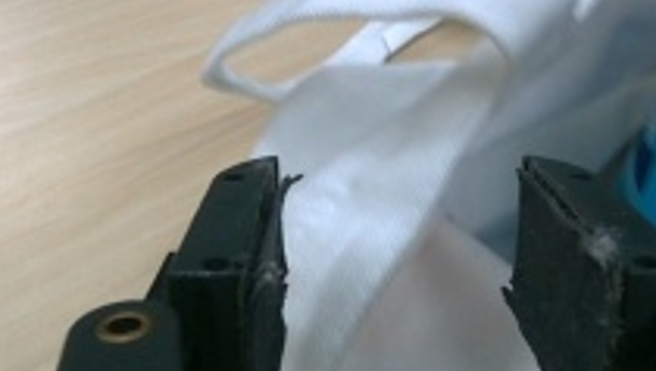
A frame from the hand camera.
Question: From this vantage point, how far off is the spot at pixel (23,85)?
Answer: Approximately 31cm.

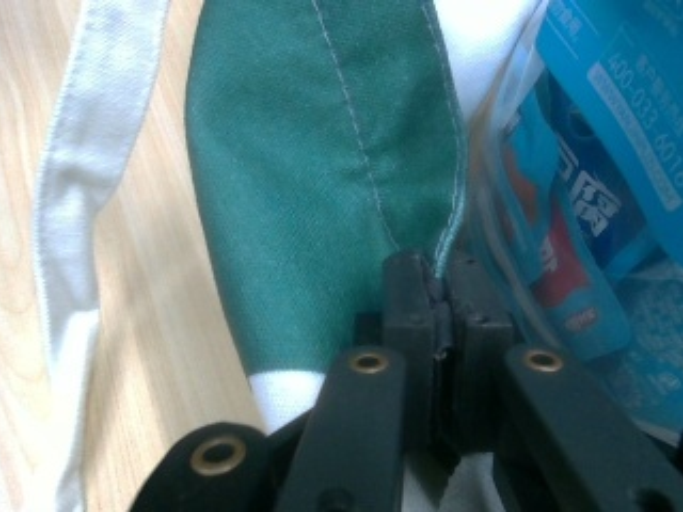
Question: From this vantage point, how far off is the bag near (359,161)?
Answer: Approximately 13cm.

